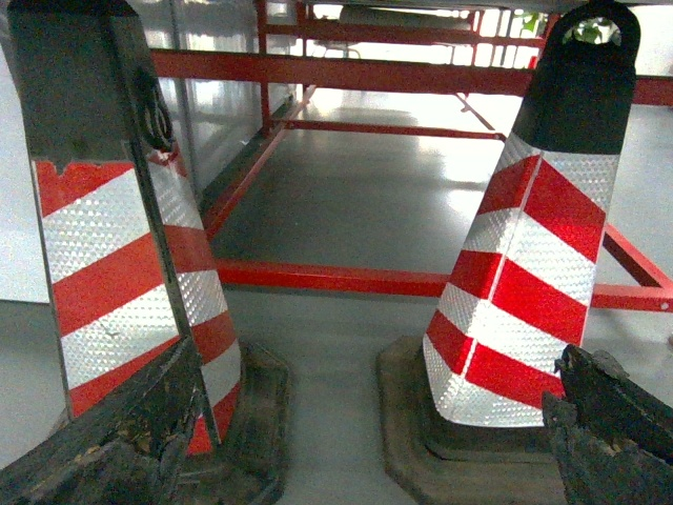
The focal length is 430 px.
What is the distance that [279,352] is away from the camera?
0.890 meters

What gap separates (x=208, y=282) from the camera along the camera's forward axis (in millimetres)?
569

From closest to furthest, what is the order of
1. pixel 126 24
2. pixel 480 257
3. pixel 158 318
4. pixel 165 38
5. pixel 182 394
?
pixel 182 394 → pixel 126 24 → pixel 158 318 → pixel 480 257 → pixel 165 38

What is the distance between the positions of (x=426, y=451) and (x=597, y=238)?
412 mm

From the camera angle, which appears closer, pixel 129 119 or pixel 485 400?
pixel 129 119

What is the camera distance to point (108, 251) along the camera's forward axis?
17.26 inches

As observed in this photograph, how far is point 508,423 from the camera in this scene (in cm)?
63.3

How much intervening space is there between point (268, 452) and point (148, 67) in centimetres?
53.0

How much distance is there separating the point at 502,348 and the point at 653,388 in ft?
1.702

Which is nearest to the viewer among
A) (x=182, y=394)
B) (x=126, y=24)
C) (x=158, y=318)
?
(x=182, y=394)

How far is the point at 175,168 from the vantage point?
48.1cm

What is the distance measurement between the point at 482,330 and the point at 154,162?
0.451 m

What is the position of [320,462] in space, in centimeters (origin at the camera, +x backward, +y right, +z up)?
(-68.6, -4.3, -32.3)

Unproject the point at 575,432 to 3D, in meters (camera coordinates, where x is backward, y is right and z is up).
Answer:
(-0.090, 0.049, -0.036)

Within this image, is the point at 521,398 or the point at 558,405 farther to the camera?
the point at 521,398

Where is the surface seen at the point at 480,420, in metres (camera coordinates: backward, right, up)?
(-0.631, 0.198, -0.234)

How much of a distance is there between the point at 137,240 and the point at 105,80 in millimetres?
152

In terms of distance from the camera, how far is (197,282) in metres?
0.524

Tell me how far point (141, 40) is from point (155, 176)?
0.449 feet

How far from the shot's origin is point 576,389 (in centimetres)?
9.4

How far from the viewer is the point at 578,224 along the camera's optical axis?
1.680 ft

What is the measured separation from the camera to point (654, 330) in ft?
3.371
